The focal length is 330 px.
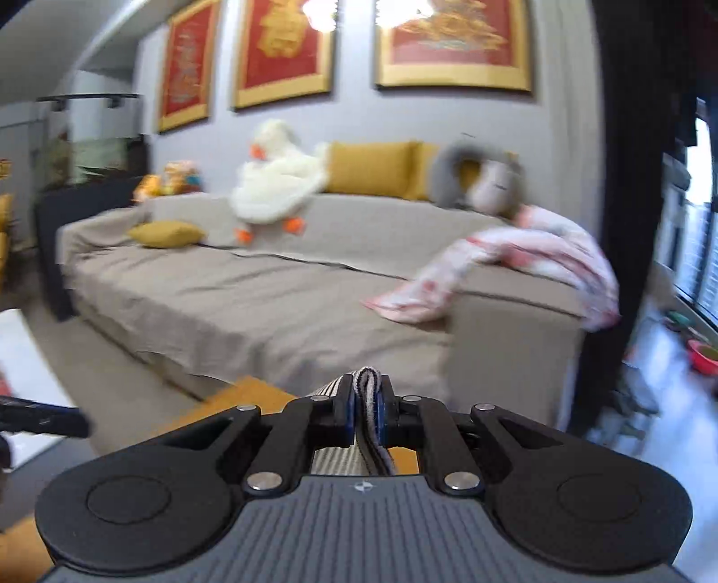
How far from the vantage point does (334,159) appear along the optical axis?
4.397ft

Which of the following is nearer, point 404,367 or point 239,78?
point 404,367

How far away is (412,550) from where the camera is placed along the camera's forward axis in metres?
0.04

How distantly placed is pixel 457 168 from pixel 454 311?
0.72 m

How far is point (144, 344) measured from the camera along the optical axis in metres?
1.07

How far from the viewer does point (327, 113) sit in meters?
1.35

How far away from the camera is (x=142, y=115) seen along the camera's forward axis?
186.7cm

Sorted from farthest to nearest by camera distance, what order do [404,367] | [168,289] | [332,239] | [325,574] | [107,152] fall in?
[107,152] → [332,239] → [168,289] → [404,367] → [325,574]

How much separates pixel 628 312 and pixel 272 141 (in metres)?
1.64

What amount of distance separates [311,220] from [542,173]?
36.71 inches

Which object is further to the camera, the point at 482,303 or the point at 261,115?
the point at 261,115

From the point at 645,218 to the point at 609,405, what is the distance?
0.79 metres

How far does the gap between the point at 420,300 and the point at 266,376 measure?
420mm

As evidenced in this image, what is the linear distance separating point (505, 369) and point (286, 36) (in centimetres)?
176.0

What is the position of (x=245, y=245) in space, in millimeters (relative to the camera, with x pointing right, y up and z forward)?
(-549, 272, 1461)

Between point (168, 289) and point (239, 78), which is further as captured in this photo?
point (239, 78)

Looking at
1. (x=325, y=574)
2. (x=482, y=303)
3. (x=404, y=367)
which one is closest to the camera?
(x=325, y=574)

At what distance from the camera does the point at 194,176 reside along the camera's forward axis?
5.799 ft

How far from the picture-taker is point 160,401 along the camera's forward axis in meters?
1.05

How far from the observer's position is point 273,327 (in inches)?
31.71

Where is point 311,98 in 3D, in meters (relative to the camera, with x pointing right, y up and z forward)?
(-0.253, 0.974, 1.352)

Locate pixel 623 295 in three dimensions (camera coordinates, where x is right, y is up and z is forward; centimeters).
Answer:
(81.8, 2.8, 82.7)

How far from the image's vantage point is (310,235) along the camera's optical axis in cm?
131.8
